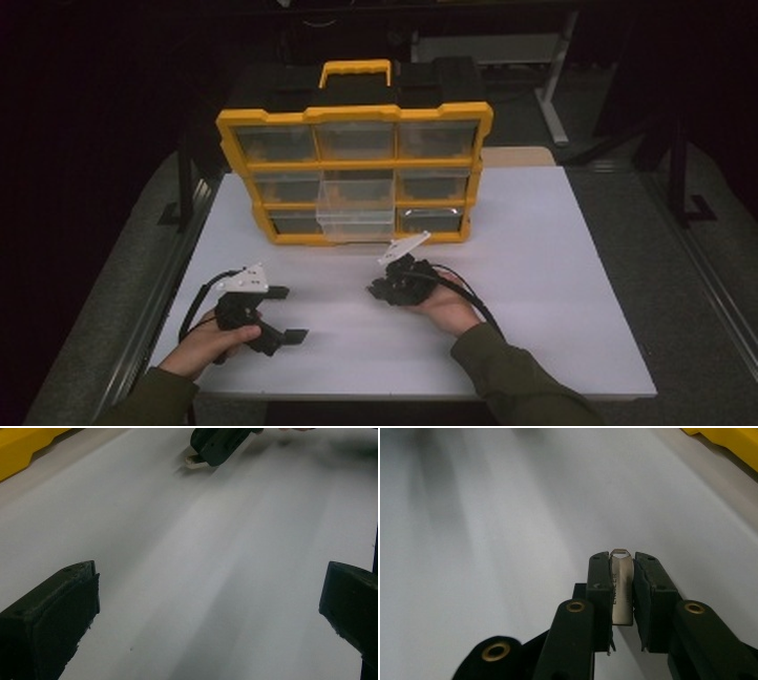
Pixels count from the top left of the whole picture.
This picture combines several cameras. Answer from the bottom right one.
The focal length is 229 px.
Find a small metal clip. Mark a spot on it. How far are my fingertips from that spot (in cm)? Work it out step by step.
Where the fingertips would meet: pixel (616, 571), depth ≈ 11.2 cm
Small metal clip: pixel (620, 588), depth ≈ 9.3 cm
Ahead = object depth − fingertip depth = 9.3 − 11.2 = -1.9 cm
Right of the fingertips ≈ 0.0 cm
Down from the fingertips ≈ 0.5 cm
Straight-line distance = √(ahead² + right² + down²) = √((-1.9)² + 0.0² + 0.5²) = 2.0 cm
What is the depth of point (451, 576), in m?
0.140
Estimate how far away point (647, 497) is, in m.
0.157
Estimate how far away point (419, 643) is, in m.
0.122
